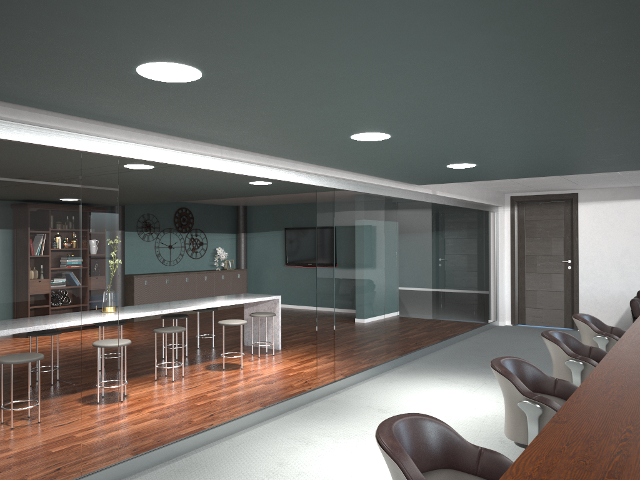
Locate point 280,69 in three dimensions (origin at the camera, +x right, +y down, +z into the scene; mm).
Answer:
(-152, -654, 2119)

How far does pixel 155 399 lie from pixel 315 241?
6.75 metres

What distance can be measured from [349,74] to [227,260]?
9966 mm

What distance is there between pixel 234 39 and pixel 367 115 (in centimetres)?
121

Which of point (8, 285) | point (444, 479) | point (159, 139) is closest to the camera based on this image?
point (444, 479)

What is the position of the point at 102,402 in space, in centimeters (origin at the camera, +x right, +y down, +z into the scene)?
(-124, 92, 315)

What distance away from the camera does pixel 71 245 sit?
299 cm

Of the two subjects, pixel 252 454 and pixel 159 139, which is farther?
pixel 252 454

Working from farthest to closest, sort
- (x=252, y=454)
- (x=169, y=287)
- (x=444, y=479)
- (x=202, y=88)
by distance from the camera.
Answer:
(x=169, y=287), (x=252, y=454), (x=202, y=88), (x=444, y=479)

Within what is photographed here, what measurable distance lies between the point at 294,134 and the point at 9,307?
5.90ft

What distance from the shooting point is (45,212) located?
2875 millimetres

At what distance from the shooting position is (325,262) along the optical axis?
16.5 feet

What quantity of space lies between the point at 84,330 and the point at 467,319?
19.8 ft

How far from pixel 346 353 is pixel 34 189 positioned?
328cm

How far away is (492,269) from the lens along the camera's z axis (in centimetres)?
899

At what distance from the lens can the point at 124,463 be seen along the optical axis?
3229 mm

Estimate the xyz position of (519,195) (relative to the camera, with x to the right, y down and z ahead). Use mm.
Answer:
(3279, -726, 9129)

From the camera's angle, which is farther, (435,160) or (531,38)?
(435,160)

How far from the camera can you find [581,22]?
5.51 ft

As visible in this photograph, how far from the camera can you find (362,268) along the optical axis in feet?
18.2

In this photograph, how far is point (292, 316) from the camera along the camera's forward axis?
10.4 metres

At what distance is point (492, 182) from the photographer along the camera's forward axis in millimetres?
7589
